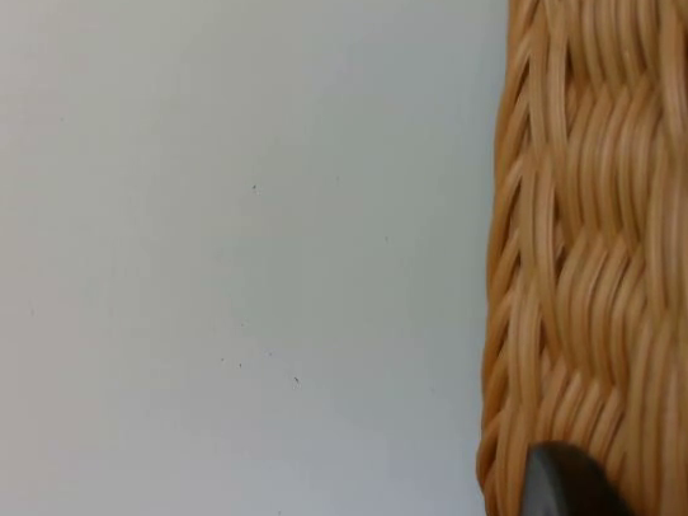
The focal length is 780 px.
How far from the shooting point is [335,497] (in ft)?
0.943

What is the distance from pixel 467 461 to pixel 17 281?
0.185 metres

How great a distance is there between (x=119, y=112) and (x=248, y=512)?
0.144m

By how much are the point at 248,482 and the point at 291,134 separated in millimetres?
126

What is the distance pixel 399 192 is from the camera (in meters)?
0.307

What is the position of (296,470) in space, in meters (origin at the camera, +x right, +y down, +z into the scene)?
(-0.017, 0.077, 0.281)

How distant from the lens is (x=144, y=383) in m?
0.257

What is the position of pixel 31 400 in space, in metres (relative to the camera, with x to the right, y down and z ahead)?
(-0.097, 0.044, 0.240)

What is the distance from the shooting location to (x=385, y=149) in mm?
305

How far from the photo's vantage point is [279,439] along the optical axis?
27.8 cm

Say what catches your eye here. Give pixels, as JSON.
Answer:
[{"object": "weave", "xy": [609, 207]}]

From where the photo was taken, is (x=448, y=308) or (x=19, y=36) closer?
(x=19, y=36)

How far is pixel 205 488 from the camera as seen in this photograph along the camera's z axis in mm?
265

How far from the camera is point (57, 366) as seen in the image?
0.802 ft

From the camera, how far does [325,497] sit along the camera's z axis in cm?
28.6

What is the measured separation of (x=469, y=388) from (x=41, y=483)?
0.165m
